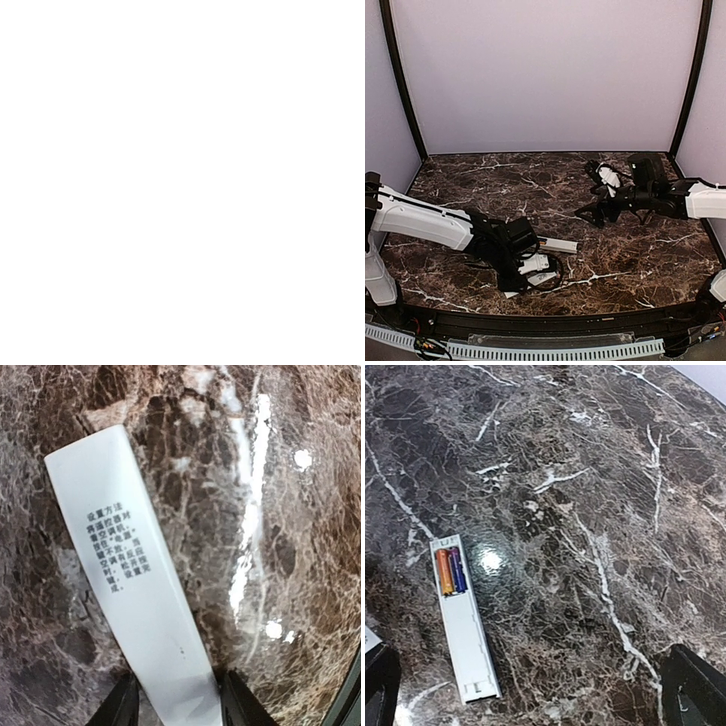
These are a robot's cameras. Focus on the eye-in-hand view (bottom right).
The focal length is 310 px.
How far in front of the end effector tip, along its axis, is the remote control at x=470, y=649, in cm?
9.2 centimeters
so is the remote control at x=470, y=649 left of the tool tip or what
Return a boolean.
True
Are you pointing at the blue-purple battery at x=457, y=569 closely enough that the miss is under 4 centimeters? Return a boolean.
False
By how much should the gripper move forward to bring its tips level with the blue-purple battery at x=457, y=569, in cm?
15.4 centimeters
